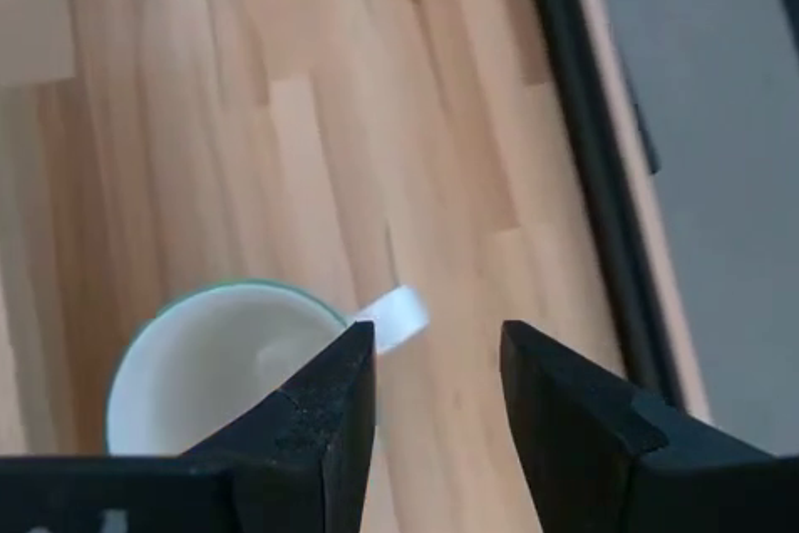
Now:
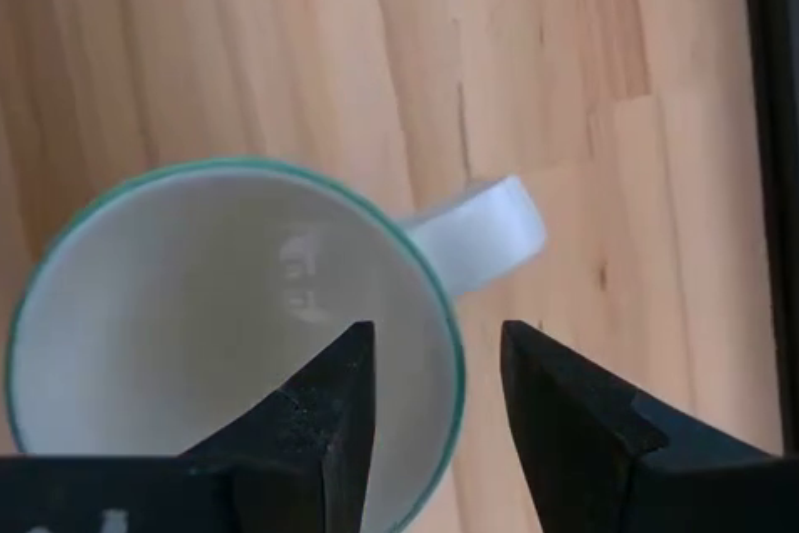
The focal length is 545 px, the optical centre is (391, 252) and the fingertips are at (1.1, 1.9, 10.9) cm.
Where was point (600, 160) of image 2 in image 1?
[487, 276]
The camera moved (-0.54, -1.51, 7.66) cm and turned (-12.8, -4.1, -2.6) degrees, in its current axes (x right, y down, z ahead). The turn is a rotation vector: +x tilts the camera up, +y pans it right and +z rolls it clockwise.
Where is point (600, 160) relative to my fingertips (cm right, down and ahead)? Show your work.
In image 1: (487, 276)
Lens distortion: small
With the camera's turn undone = (487, 276) rotated by (12.8, 4.1, 2.6) degrees = (531, 158)
Disparity in x = 531 - 600 = -69 px
Pixels from centre = 531 - 391 = 140 px
Depth = (focal length · move right - pixels from centre · move ahead) / disparity = (545 · (-0.54) - 140 · 7.66) / (-69) = (-294.3 - 1072.4) / (-69) = -1366.7 / (-69) = 19.8 cm
Right of the camera = (x - centre x) · depth / focal length = (600 - 391) · 19.8 / 545 = 7.6 cm
Down from the camera = (y - centre y) · depth / focal length = (160 - 252) · 19.8 / 545 = -3.3 cm
Offset = (right, down, depth) - fingertips = (7.6, -3.3, 19.8) - (1.1, 1.9, 10.9) = (6.5, -5.2, 8.9) cm
Between the fingers? no
